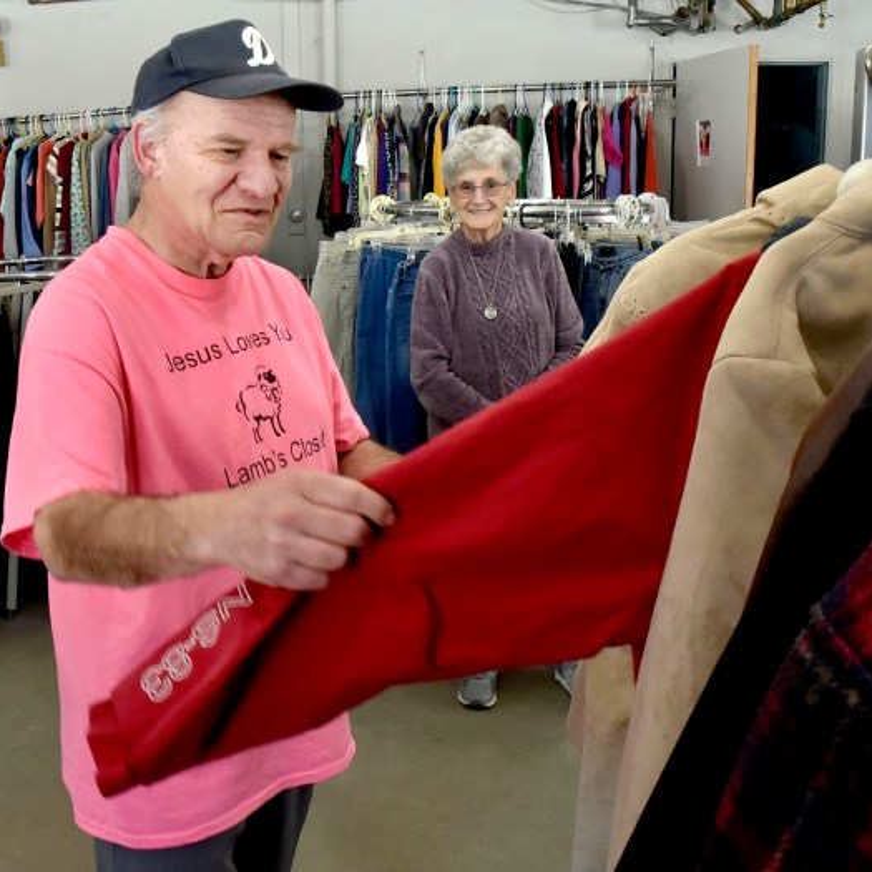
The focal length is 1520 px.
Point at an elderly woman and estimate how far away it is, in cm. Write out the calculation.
Location: (485, 311)
Edges: (485, 127), (485, 705)
Span in pixels = 705 - 127 = 578 px
Real span: about 133.9 cm
Distance from the camera = focal length * real span / span in pixels = 1520 * 133.9 / 578 = 352.1 cm
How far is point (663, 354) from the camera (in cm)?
141.0
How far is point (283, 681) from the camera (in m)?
1.44
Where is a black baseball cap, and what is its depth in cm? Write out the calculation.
Location: (225, 70)
Edges: (143, 63), (341, 95)
Span in pixels = sqrt((341 - 143)^2 + (95 - 63)^2) = 201 px
Real span: about 24.9 cm
Distance from the camera = focal length * real span / span in pixels = 1520 * 24.9 / 201 = 188.3 cm
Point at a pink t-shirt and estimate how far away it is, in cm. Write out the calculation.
Location: (166, 432)
Edges: (166, 268), (166, 846)
Span in pixels = 846 - 268 = 578 px
Real span: about 72.0 cm
Distance from the camera = focal length * real span / span in pixels = 1520 * 72.0 / 578 = 189.3 cm
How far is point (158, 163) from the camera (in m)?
1.93
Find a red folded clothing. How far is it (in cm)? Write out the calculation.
Location: (452, 558)
Edges: (103, 788), (756, 259)
Span in pixels = sqrt((756 - 103)^2 + (788 - 259)^2) = 840 px
Real span: about 78.9 cm
Distance from the camera = focal length * real span / span in pixels = 1520 * 78.9 / 840 = 142.8 cm
